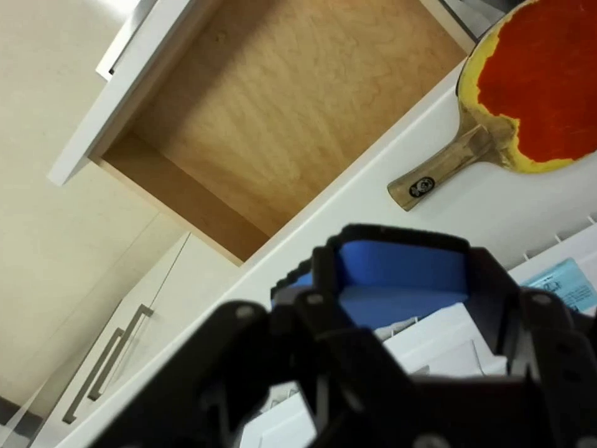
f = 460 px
Checking the open drawer @ (300, 105) against the surface at (63, 46), the one with less depth is the open drawer @ (300, 105).
The camera sees the surface at (436, 51) at a depth of 53.9 centimetres.
In this image, the depth of the surface at (324, 261) is roughly 15.0 centimetres.
Checking the surface at (145, 275) against the surface at (224, 134), the farther from the camera turns out to be the surface at (145, 275).
In the comparison between the surface at (24, 297) and the surface at (393, 157), the closer to the camera is the surface at (393, 157).
Taking depth into account, the open drawer @ (300, 105) and the surface at (145, 275) are 114.2 centimetres apart.
